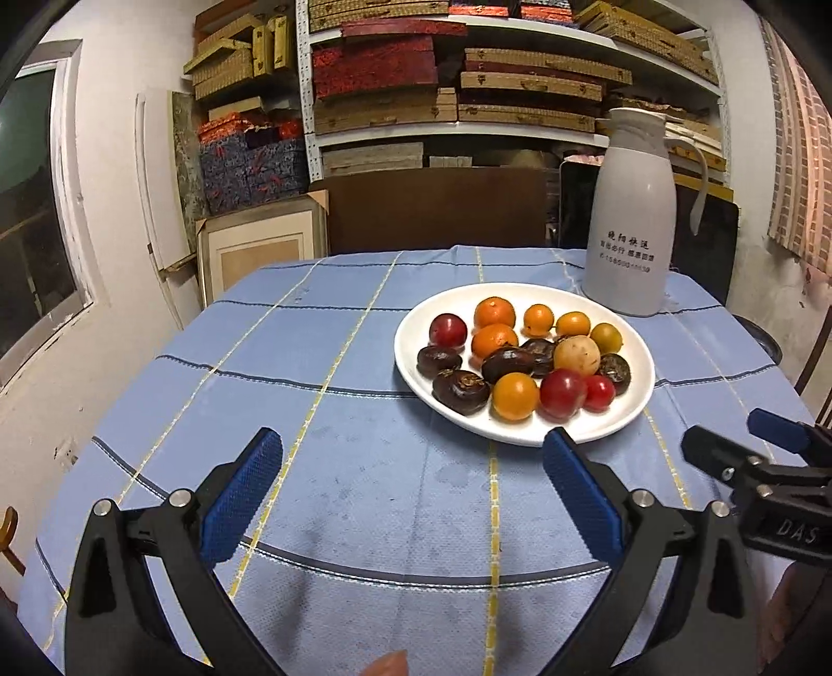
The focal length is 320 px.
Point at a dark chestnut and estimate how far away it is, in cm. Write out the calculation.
Pixel: (460, 390)
Opposite edges: (436, 375), (485, 404)
Apparent size = sqrt((485 - 436)**2 + (404 - 375)**2) = 57 px
Actual size ~ 4.5 cm
Distance = focal length * actual size / apparent size = 320 * 4.5 / 57 = 25.3 cm
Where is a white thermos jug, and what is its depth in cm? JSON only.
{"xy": [634, 207], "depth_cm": 31.8}
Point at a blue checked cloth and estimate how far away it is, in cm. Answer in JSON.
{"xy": [371, 557], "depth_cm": 16.5}
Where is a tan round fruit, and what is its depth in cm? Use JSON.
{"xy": [579, 353], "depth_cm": 24.5}
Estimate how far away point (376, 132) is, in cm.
99.2
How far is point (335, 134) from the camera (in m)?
1.002
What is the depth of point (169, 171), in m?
0.942
